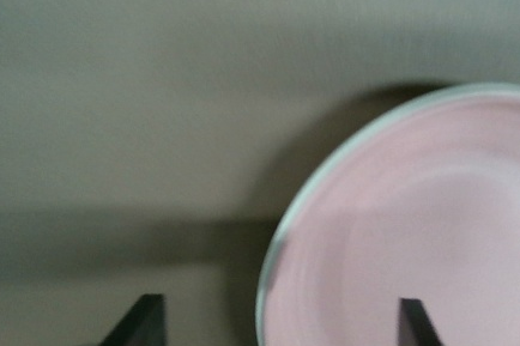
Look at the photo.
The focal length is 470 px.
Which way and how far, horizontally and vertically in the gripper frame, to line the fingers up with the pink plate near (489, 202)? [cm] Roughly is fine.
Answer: right by 10 cm and up by 3 cm
